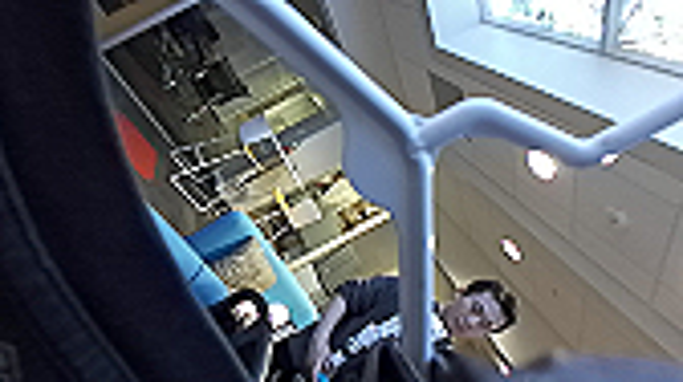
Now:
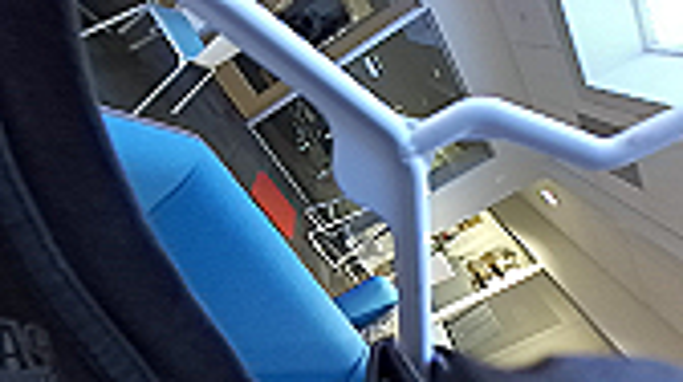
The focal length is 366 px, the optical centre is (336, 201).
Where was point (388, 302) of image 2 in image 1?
[242, 237]
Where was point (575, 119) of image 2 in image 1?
[427, 78]
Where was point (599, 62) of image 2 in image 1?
[446, 26]
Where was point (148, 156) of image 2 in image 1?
out of view
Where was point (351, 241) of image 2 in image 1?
[220, 185]
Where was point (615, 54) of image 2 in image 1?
[461, 21]
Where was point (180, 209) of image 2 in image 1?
out of view
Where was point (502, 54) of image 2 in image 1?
[372, 7]
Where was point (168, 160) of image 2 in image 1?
out of view
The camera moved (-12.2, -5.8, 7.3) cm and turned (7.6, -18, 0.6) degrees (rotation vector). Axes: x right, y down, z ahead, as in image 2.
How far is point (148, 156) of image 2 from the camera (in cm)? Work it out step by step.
Match in image 1: out of view, so can't triangulate
Depth by eye ~ 71.6 cm
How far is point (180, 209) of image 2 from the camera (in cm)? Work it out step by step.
Match in image 1: out of view, so can't triangulate
Depth by eye ~ 87.5 cm
